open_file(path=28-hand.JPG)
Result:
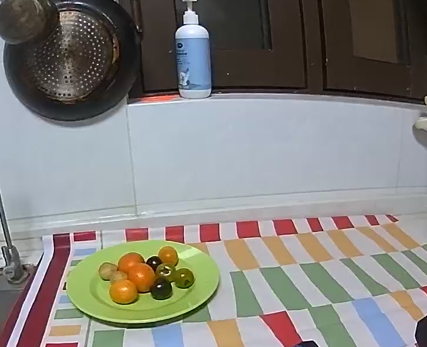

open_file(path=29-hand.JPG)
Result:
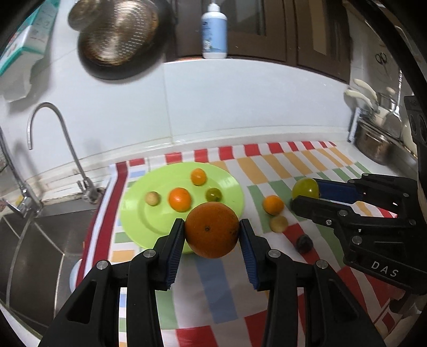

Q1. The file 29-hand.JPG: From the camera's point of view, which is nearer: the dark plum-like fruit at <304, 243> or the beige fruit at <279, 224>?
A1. the dark plum-like fruit

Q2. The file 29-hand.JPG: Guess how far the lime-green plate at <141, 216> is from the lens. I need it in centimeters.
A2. 25.6 cm

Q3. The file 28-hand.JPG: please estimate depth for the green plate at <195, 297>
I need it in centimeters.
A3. 44.2 cm

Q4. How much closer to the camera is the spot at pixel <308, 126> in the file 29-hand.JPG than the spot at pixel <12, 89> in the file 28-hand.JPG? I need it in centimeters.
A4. 7.3 cm

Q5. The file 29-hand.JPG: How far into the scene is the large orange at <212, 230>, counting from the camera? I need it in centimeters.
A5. 10.1 cm

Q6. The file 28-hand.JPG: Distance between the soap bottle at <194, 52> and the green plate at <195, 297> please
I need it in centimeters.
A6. 40.4 cm

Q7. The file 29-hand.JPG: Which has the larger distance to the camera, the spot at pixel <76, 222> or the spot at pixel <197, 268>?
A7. the spot at pixel <76, 222>

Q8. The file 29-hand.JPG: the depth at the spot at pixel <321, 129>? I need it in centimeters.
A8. 46.9 cm

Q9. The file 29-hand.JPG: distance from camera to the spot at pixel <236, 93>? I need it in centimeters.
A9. 35.8 cm

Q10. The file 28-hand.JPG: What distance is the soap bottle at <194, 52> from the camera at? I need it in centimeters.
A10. 60.4 cm

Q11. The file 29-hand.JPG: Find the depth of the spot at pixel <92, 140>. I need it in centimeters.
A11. 33.3 cm

